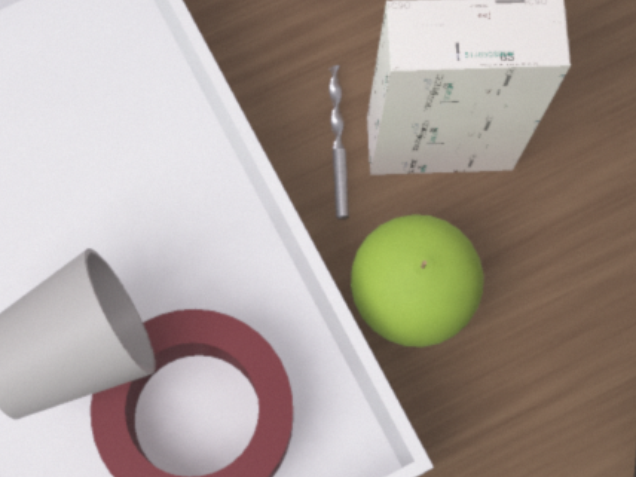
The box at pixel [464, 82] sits 26 inches from the camera.
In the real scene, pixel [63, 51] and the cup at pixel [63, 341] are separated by 10 inches, point to point.
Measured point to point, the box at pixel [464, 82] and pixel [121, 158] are 10 inches apart.
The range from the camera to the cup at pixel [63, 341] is 26 inches.
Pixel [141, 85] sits 32 inches from the camera.
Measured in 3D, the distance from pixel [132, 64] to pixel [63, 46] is 2 inches.
